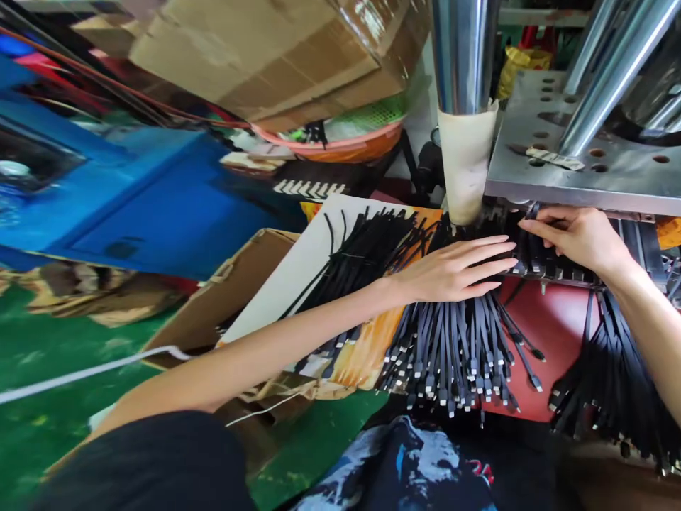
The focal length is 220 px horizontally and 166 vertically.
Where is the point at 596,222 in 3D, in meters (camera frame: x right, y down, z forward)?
(0.241, -0.046, 0.139)

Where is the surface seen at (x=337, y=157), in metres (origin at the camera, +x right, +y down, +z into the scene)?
(-0.006, -0.305, 0.593)

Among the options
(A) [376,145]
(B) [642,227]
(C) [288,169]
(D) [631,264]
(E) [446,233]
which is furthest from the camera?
(C) [288,169]

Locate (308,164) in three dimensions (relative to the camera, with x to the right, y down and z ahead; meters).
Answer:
(-0.072, -0.311, 0.688)

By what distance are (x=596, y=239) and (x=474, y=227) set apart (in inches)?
8.80

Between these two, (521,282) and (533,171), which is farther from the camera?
(521,282)

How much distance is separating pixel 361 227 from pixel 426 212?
12.7 centimetres

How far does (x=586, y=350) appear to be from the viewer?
0.195 m

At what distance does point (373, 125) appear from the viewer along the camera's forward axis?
0.548 m

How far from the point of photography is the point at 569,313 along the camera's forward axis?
0.228 m

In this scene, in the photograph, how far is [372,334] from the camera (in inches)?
13.78

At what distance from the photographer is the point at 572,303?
0.230 meters

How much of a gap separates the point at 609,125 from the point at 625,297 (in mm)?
233

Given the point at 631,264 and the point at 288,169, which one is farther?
the point at 288,169

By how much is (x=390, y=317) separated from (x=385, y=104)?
56.6 centimetres

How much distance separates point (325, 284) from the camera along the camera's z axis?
393 millimetres

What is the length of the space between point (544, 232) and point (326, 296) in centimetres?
32.8

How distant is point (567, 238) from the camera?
162mm

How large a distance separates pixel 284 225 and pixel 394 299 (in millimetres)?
864

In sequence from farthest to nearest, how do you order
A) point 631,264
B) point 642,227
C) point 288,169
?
point 288,169, point 642,227, point 631,264

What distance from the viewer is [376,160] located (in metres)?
0.613

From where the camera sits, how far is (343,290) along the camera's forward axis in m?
0.375

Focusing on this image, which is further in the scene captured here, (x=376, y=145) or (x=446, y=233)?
(x=376, y=145)
